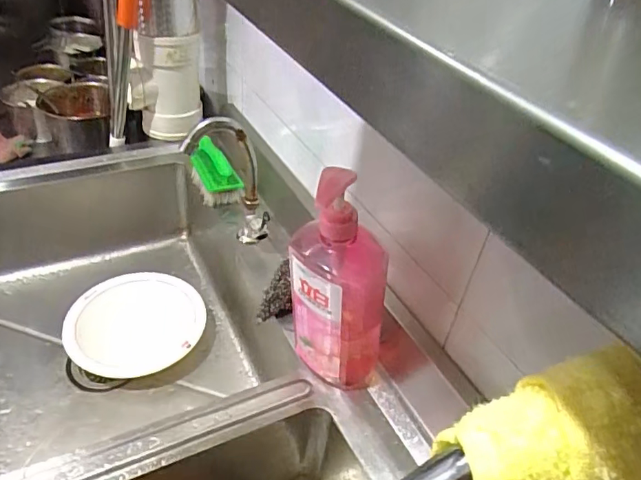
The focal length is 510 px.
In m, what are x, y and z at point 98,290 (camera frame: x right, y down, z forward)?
(-0.369, 0.084, 0.844)

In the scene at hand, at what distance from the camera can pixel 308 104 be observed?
3.358ft

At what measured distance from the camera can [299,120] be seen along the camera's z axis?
1096 millimetres

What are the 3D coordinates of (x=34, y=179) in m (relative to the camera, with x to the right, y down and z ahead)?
(-0.478, -0.102, 0.843)

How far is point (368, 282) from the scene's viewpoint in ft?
1.830

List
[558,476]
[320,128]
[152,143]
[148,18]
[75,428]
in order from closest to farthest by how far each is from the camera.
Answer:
1. [558,476]
2. [75,428]
3. [148,18]
4. [152,143]
5. [320,128]

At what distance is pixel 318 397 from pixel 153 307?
1.236ft

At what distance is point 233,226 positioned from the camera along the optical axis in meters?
0.794

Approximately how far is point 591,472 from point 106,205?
983mm

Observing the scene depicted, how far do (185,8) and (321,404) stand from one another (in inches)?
25.17

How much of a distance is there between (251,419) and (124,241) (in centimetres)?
61.5

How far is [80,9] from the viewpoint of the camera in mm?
1696

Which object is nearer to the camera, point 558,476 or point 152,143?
point 558,476

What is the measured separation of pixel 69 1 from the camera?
1.761 m

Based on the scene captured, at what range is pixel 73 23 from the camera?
56.34 inches

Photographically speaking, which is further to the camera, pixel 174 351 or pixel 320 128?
pixel 320 128

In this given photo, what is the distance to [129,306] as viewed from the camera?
83.0 centimetres

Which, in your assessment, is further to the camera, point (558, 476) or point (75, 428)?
point (75, 428)

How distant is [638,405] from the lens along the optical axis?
0.141 m

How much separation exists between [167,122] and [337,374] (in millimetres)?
607

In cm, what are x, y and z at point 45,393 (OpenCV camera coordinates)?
(-40.1, 22.3, 73.6)

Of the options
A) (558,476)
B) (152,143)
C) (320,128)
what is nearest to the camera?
(558,476)

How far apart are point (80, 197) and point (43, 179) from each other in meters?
0.115
